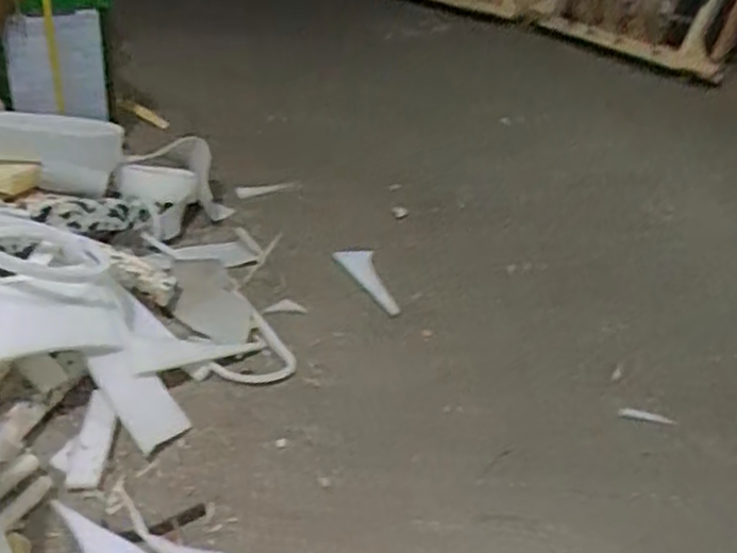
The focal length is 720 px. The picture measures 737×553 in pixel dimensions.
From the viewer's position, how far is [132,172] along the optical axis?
132.1cm

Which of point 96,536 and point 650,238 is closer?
point 96,536

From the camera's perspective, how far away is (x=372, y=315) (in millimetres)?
1177

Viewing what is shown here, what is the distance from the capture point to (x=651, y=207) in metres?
1.724

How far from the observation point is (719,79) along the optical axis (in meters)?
2.563

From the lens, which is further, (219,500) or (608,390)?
(608,390)

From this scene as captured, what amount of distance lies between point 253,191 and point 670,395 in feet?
2.970

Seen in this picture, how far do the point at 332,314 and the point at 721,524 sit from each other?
0.616m

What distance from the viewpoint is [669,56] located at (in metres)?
2.665

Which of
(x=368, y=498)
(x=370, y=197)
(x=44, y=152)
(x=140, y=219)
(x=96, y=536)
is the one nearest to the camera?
(x=96, y=536)

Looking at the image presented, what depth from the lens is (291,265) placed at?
4.236 ft

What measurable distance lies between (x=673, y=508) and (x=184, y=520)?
582 mm

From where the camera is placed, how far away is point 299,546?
2.589ft

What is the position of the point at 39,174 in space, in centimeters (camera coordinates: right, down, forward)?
(-51.1, -15.8, 112.4)

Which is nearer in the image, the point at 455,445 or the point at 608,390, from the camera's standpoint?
the point at 455,445

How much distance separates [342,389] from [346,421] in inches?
2.47

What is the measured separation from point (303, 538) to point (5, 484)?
340 millimetres

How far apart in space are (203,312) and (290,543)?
0.427 m

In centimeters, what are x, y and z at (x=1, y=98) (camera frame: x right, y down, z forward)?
(-62.6, -30.4, 123.3)

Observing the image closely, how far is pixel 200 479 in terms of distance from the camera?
849mm

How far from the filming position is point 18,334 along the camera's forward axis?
84.9 cm

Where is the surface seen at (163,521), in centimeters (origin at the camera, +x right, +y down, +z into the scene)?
(-22.2, 26.5, 78.2)

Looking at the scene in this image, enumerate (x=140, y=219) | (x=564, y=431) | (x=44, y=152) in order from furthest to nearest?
(x=140, y=219) → (x=44, y=152) → (x=564, y=431)
